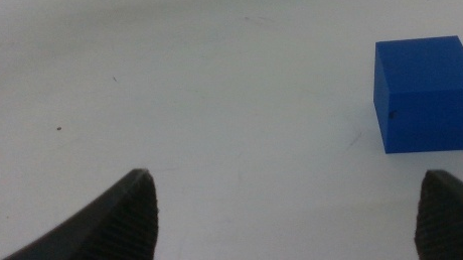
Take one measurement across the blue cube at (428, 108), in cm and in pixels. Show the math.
Physical size ≈ 7.0 cm
Edge pixels: (425, 38), (431, 150)
Size in pixels = √((431 - 425)² + (150 - 38)²) = 112 px
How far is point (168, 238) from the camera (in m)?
0.258
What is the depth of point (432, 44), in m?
0.285
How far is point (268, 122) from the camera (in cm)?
32.1
